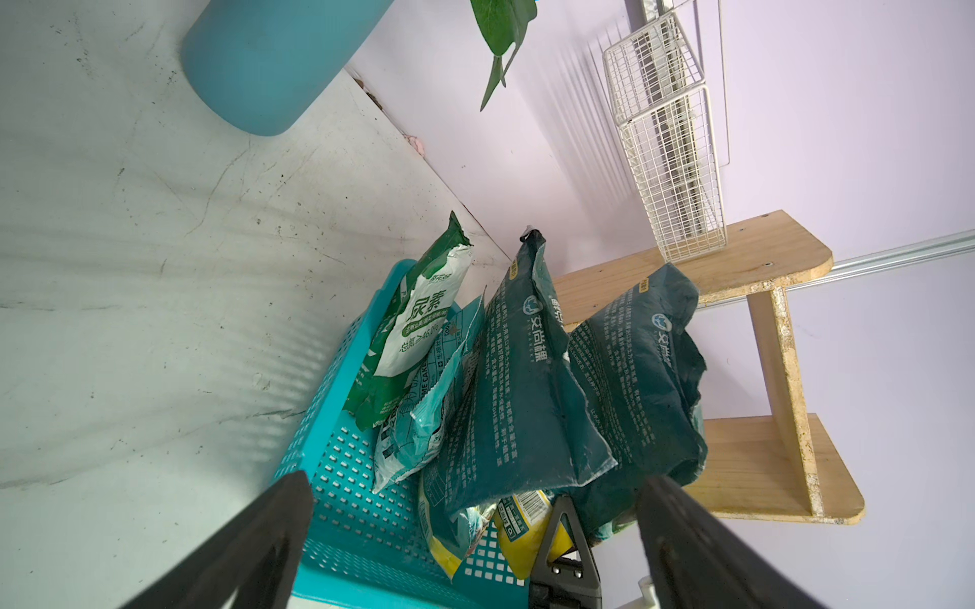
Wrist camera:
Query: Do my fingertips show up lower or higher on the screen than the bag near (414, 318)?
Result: Lower
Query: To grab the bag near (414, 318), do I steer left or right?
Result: Left
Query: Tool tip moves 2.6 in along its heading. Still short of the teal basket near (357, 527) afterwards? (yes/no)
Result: Yes
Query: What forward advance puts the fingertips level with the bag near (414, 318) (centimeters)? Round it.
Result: 18 cm
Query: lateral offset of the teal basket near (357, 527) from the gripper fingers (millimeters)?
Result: Left by 122 mm
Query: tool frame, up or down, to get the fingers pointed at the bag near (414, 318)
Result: Down
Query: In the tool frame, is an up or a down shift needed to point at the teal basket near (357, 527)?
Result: Down
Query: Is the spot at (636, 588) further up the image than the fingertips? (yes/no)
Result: No
